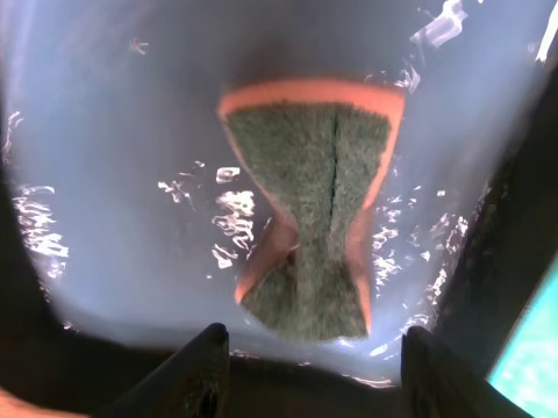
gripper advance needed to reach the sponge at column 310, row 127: 3.1 centimetres
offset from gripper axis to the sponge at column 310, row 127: Left: 0.1 centimetres and up: 4.7 centimetres
